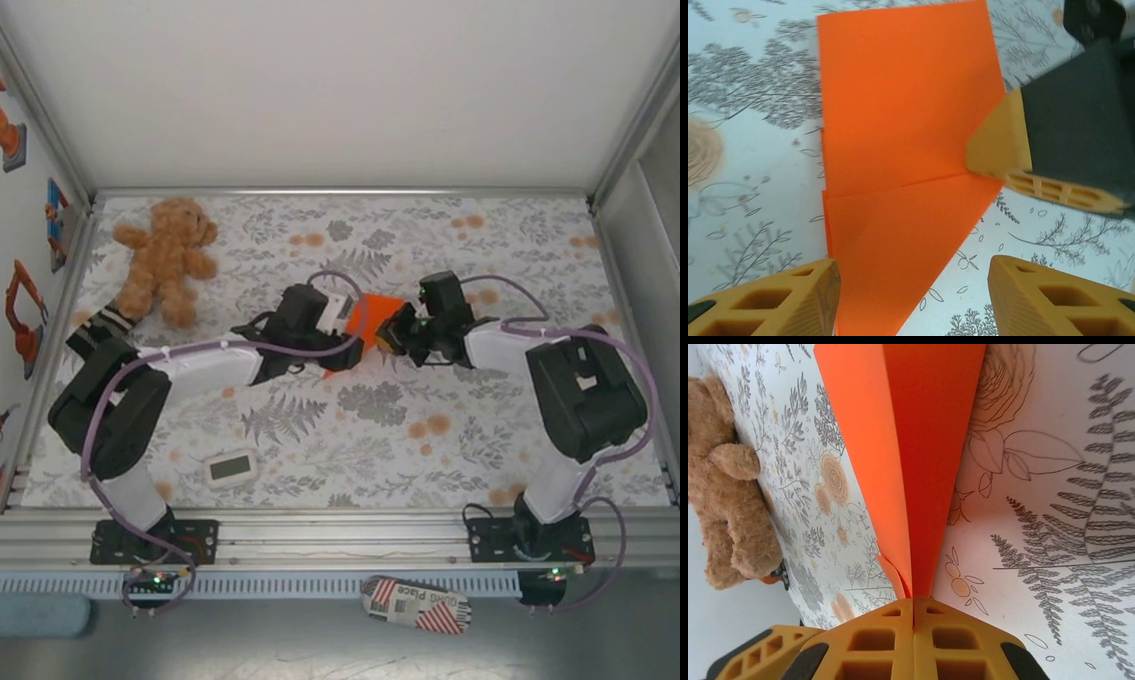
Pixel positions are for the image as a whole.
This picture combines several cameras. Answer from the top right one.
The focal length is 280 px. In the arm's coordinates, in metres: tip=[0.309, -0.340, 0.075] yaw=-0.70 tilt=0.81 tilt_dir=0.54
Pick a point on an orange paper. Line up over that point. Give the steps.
Orange paper: pixel (904, 140)
Going straight down, the gripper lands at: (886, 266)
Gap right in the picture ≈ 0.008 m
Gap up in the picture ≈ 0.064 m
Picture right, in the arm's axes = (cos(yaw), sin(yaw)) = (cos(-0.70), sin(-0.70)) = (0.765, -0.644)
Picture up, in the arm's axes = (-sin(yaw), cos(yaw)) = (0.644, 0.765)
Move = gap right * picture right + gap up * picture up = 0.008 * (0.765, -0.644) + 0.064 * (0.644, 0.765) = (0.047, 0.044) m
Target = tip + move = (0.309, -0.340) + (0.047, 0.044) = (0.356, -0.296) m
Distance to move = sqrt(0.047^2 + 0.044^2) = 0.064 m
Already lined up (within 0.02 m)? 0.064 >= 0.02, so no
